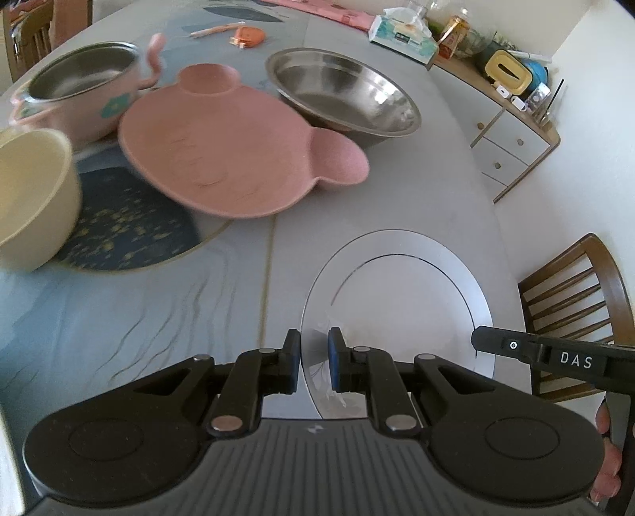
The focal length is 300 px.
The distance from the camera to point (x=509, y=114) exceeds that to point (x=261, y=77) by 35.5 centimetres.
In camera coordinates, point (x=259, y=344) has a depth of 19.5 centimetres.
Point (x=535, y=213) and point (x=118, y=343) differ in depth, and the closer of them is point (x=118, y=343).
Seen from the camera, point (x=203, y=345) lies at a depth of 18.2 centimetres.
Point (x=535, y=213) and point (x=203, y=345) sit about 115.6 centimetres from each other.
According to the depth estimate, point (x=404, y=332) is 18.0 centimetres from the camera.
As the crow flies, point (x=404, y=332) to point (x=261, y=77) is 36.7 centimetres.
